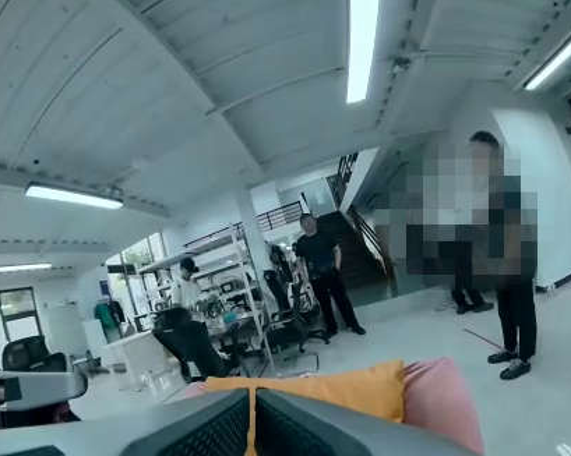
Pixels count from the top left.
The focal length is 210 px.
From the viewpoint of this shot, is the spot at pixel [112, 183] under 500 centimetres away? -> Yes
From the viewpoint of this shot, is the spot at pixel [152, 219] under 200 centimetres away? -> No
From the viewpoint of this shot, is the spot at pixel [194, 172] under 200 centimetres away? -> No
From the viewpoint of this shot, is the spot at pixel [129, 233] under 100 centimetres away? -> No
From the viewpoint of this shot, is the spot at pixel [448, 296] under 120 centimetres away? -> No
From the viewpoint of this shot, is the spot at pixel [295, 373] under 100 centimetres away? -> No
